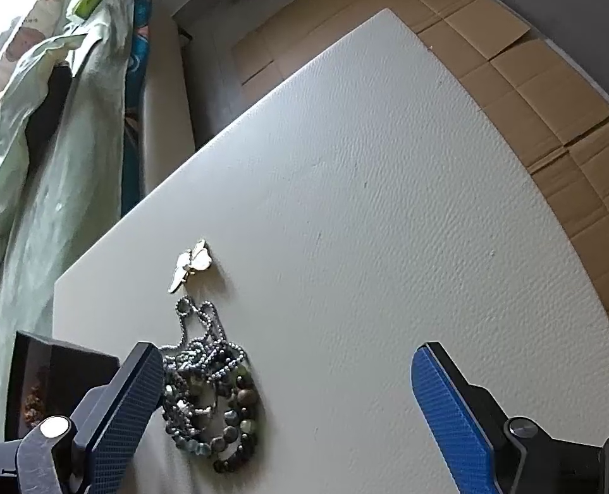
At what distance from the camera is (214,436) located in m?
0.195

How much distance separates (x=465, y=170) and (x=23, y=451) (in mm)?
184

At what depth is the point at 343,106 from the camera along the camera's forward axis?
216 millimetres

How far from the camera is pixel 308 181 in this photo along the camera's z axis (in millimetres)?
215

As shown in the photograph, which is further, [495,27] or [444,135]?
[495,27]

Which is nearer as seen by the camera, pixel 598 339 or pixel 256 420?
pixel 598 339

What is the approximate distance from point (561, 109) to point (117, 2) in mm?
1224

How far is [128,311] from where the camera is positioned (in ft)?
0.923

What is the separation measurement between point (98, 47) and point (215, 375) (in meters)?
0.893

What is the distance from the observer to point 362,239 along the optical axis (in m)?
0.185

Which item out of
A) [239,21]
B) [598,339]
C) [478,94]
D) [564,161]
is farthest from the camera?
[239,21]

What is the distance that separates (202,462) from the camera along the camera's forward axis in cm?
19.7

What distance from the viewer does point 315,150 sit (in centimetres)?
21.9

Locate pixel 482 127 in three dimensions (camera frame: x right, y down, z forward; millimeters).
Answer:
(83, -55, 161)

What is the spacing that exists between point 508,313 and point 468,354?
2.2 cm

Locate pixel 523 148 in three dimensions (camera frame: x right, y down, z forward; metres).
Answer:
(0.370, -0.164, 0.565)

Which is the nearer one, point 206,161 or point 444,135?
point 444,135

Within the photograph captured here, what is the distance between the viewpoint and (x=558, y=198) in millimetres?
514

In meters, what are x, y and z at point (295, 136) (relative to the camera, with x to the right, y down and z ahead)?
(-0.005, -0.067, 0.231)

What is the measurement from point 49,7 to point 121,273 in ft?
5.157

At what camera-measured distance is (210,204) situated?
26.0cm

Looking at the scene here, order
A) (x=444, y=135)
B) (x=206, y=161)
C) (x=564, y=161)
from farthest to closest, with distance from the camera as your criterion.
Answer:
(x=564, y=161), (x=206, y=161), (x=444, y=135)

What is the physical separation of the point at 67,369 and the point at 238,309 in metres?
0.143
